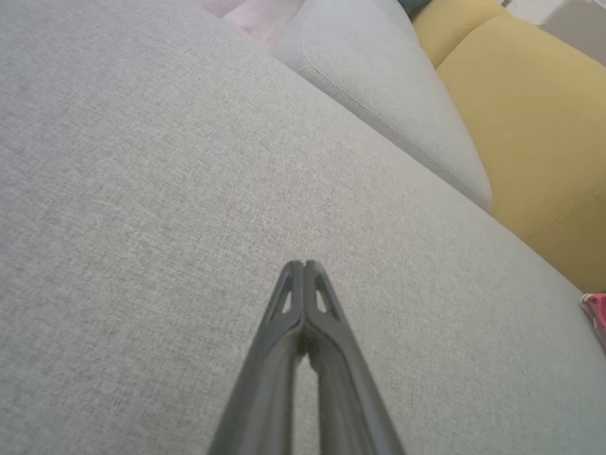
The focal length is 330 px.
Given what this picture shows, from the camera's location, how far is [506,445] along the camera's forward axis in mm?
211

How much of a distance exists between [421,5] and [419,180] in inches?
88.80

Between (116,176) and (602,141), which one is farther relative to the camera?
(602,141)

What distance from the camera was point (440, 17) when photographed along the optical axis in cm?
174.6

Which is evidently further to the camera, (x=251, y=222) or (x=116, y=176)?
(x=251, y=222)

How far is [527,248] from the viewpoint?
1.615 feet

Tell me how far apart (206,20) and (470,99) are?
1.05 metres

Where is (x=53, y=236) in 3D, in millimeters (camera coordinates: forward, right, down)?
(136, -107, 4)

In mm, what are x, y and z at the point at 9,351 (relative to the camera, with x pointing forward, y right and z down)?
(110, -105, 44)

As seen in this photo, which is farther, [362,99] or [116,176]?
[362,99]

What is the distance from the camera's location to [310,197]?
0.24m

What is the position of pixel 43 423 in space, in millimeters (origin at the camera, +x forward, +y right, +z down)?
(105, -90, 68)

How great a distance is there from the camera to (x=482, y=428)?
0.676ft

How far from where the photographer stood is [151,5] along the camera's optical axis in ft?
1.00

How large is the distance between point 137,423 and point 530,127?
995 mm

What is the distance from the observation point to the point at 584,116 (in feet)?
2.29

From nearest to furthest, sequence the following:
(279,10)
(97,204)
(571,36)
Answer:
1. (97,204)
2. (571,36)
3. (279,10)

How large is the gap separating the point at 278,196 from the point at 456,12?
190.0cm

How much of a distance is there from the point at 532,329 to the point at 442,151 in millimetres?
432

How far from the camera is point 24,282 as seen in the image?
0.12 m

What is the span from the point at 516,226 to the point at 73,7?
2.654ft

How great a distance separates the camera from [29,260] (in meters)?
0.13

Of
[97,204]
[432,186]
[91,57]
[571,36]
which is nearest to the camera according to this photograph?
[97,204]
